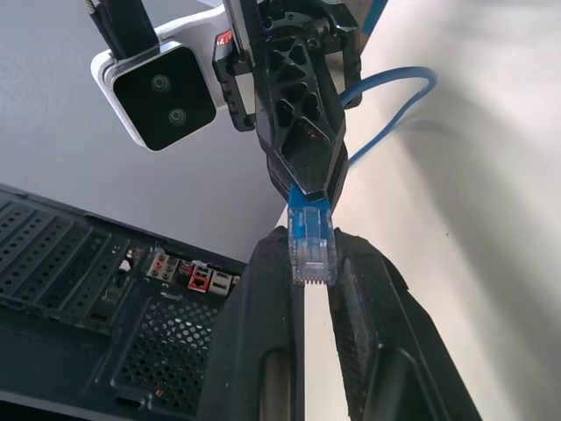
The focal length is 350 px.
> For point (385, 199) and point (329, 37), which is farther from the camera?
I'd go with point (385, 199).
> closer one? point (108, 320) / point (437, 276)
Point (437, 276) is nearer the lens.
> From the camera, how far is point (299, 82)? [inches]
4.5 inches or so.
